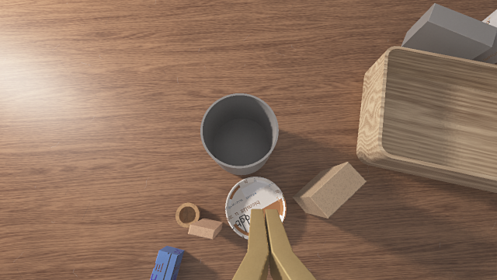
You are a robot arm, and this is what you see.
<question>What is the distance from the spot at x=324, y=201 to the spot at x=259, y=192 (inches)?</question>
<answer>4.2</answer>
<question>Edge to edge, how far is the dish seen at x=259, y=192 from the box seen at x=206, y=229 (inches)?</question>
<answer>0.3</answer>
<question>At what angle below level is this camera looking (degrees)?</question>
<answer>76</answer>
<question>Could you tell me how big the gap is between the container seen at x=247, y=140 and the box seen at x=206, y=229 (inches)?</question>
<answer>2.5</answer>
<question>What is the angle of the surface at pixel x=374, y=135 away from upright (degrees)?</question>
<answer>1</answer>
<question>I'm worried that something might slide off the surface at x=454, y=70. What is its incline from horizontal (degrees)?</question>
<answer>90</answer>
